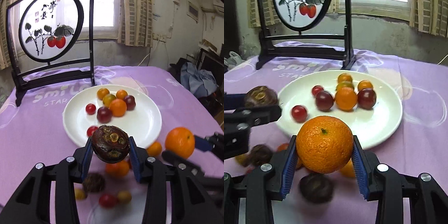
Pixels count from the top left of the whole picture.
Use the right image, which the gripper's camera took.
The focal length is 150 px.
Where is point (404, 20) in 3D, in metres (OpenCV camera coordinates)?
(0.475, -0.599, 0.790)

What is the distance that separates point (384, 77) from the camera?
0.396 m

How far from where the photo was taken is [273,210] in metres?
0.158

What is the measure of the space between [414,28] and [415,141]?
91.7 cm

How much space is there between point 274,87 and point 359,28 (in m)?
0.836

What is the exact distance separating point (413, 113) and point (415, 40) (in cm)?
84.3

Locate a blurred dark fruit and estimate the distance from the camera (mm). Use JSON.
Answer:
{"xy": [316, 189], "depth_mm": 171}

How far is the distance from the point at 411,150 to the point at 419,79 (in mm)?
258

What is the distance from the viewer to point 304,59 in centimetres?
53.0

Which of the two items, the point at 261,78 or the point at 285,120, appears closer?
the point at 285,120

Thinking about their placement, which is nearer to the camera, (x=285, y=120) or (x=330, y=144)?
(x=330, y=144)

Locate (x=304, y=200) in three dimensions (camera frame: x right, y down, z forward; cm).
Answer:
(-4.1, 12.1, 17.5)

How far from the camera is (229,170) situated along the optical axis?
0.642 feet

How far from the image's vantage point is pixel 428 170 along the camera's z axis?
195mm

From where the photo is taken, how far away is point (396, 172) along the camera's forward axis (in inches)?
2.85

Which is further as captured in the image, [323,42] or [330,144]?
[323,42]

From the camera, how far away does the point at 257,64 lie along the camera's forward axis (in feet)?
1.671

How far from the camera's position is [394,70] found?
16.78 inches
